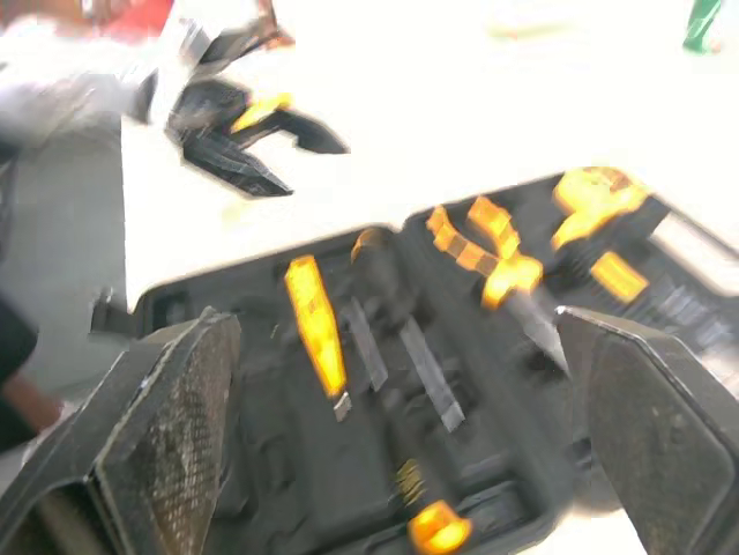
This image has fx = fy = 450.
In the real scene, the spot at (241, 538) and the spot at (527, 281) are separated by 22.0 cm, point to point.
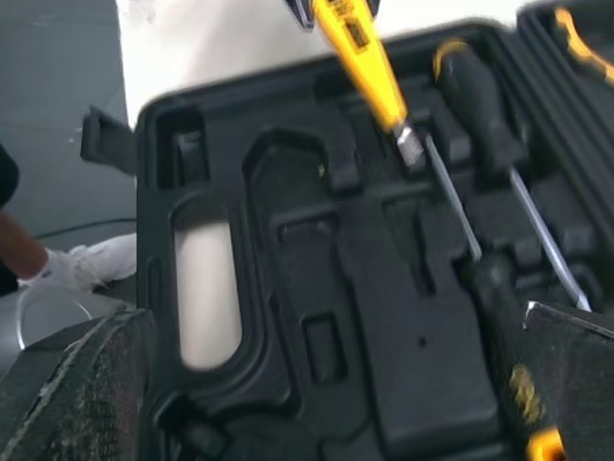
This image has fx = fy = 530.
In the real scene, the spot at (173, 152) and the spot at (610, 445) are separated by 23.9 cm, point to point.
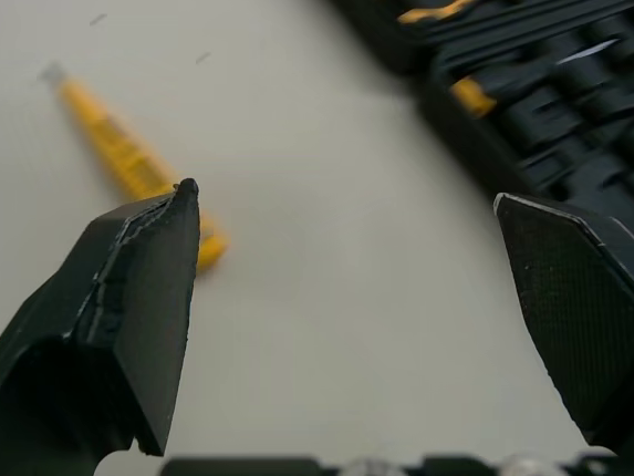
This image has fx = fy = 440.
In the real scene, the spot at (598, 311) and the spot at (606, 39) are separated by 30.0 cm, point to point.
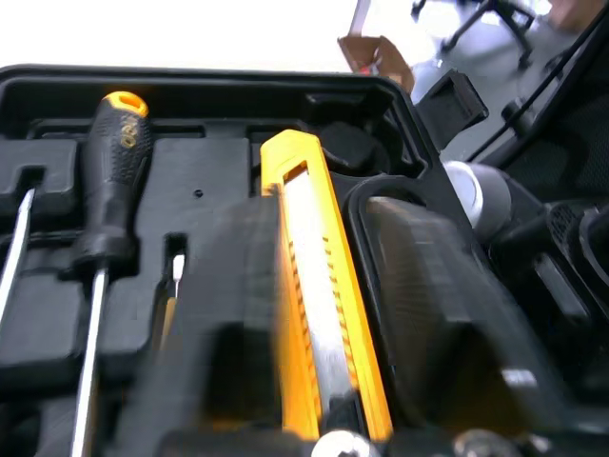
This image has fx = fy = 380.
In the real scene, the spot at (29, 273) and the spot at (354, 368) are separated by 12.6 cm, point to point.
